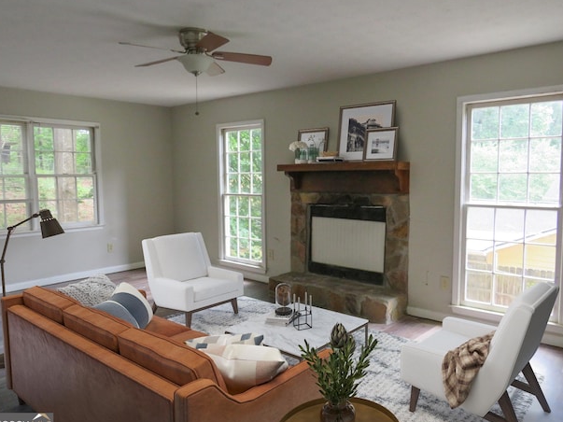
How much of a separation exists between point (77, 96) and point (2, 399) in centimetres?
404

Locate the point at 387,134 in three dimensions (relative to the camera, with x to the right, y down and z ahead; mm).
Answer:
(1052, -752, 4275)

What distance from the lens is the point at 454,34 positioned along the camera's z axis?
3.15 m

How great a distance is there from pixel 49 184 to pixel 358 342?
4.30 metres

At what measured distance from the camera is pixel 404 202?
4.28 metres

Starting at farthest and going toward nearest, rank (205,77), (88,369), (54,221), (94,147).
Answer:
(94,147) > (205,77) > (54,221) > (88,369)

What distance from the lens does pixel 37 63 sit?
3.97 meters

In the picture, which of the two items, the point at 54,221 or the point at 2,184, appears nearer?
the point at 54,221

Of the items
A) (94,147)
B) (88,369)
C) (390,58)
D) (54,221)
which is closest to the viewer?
(88,369)

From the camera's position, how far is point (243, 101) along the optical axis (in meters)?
5.68

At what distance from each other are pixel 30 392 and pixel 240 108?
13.6ft

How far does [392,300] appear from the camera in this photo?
410 cm

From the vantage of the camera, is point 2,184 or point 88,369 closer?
point 88,369

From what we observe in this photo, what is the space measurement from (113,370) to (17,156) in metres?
4.52

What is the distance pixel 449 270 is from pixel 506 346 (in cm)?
203

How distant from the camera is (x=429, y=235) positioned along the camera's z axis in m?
4.16

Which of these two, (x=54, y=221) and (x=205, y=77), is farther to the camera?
(x=205, y=77)

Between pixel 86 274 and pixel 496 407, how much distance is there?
16.8 feet

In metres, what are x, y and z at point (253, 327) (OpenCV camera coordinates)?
(-0.20, 0.84, 3.14)

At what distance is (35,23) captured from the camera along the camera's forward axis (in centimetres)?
290

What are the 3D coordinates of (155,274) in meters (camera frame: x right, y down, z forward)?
(-1.17, 0.58, 4.02)

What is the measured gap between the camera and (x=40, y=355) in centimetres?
226

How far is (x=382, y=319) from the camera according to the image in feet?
13.3
